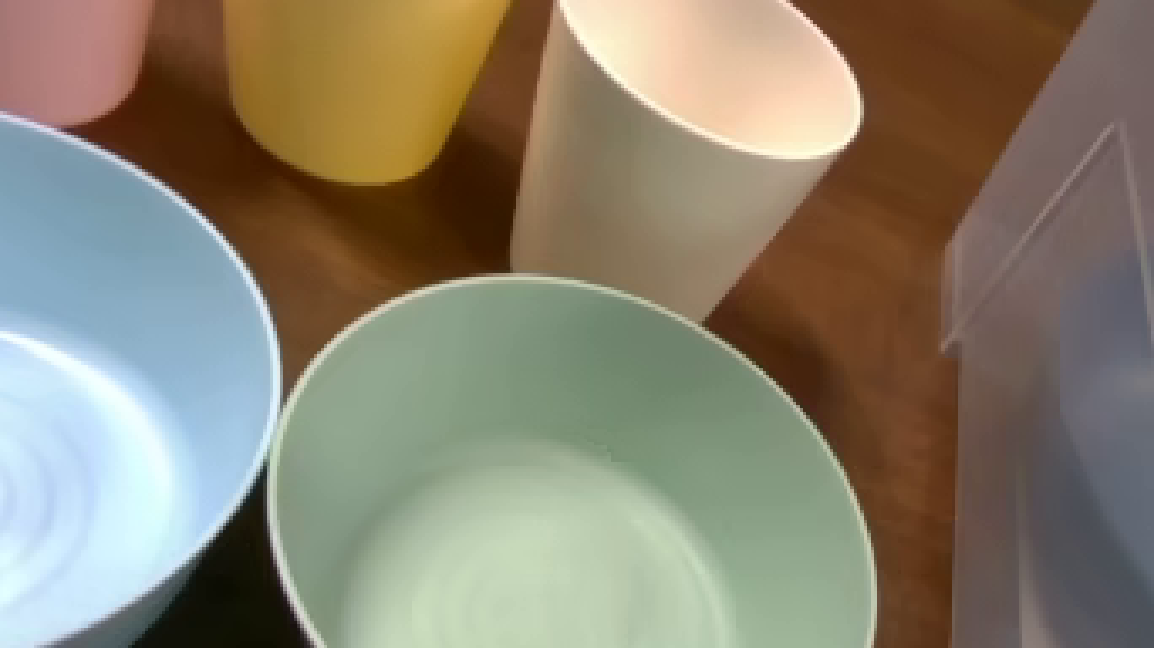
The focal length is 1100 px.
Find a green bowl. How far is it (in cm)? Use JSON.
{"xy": [575, 545], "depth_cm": 25.3}
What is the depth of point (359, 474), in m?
0.224
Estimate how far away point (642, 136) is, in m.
0.231
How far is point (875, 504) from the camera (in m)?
0.304
